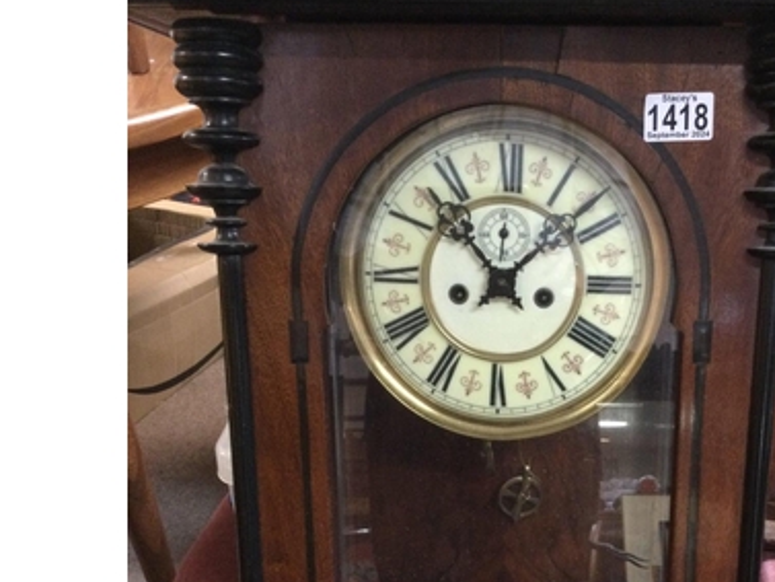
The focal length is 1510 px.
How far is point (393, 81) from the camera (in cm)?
85.2
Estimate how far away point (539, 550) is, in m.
0.94
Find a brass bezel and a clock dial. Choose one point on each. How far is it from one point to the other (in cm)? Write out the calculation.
Brass bezel: pixel (358, 239), depth ≈ 87.5 cm
Clock dial: pixel (504, 270), depth ≈ 87.3 cm
Gap across the image ≈ 8.7 cm
Depth gap = 87.5 - 87.3 = 0.2 cm
Straight-line distance = √(gap across the image² + depth gap²) = √(8.7² + 0.2²) = 8.7 cm
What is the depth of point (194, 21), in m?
0.82
